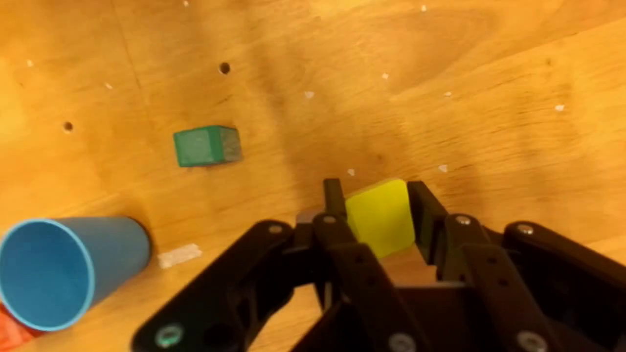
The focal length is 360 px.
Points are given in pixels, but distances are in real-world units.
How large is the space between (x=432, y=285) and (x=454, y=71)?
0.228 meters

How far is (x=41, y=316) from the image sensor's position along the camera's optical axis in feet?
0.851

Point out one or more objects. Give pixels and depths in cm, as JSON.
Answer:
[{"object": "yellow cube", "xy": [384, 220], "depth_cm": 16.1}, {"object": "blue tapered cup", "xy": [115, 254], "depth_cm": 27.0}]

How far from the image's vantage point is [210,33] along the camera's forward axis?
30.6cm

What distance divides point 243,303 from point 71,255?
28.4cm

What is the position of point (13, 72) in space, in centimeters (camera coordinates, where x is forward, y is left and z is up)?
(33.5, 28.0, 9.8)

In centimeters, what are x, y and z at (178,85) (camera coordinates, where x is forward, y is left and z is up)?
(31.2, 11.9, 8.0)

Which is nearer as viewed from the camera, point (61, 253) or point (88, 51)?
point (61, 253)

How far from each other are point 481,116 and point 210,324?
0.862 feet

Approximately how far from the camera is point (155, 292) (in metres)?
0.327

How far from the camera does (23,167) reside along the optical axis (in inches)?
13.38

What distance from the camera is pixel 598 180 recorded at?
0.270 meters

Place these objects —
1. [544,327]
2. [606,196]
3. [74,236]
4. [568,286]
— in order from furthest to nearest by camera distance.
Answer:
[606,196] → [74,236] → [568,286] → [544,327]

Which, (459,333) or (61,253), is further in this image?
(61,253)

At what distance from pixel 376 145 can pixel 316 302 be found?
14.2cm

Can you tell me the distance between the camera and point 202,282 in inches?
3.65

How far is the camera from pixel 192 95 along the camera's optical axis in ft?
1.020

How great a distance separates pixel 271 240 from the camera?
11.2 cm
